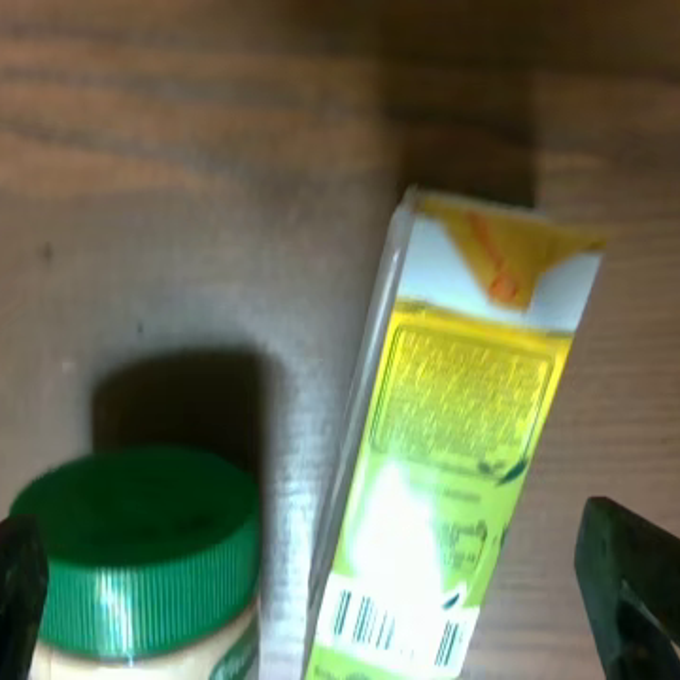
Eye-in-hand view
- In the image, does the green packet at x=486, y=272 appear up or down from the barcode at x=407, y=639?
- up
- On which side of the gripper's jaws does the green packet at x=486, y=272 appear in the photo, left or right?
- right
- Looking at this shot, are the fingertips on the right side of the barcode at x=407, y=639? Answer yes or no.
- no
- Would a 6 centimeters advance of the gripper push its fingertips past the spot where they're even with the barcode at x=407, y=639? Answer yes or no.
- yes
